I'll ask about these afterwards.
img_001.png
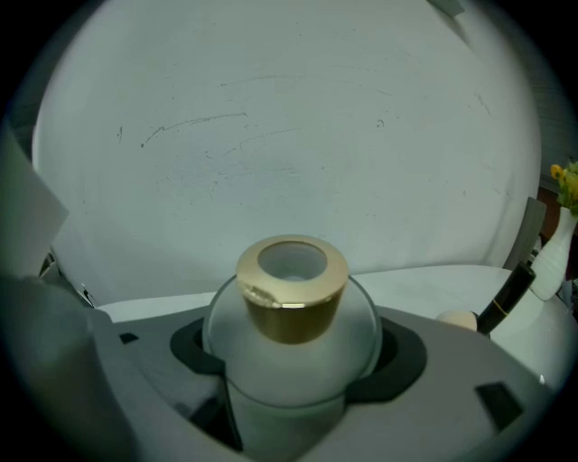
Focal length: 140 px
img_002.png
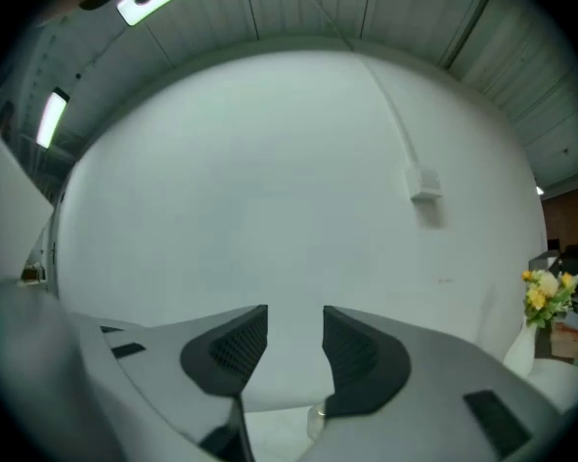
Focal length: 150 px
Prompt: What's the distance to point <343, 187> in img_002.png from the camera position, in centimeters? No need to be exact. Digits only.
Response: 33

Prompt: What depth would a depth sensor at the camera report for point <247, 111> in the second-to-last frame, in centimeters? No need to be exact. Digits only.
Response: 11

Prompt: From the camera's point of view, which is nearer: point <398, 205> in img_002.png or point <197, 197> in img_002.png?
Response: point <398, 205> in img_002.png

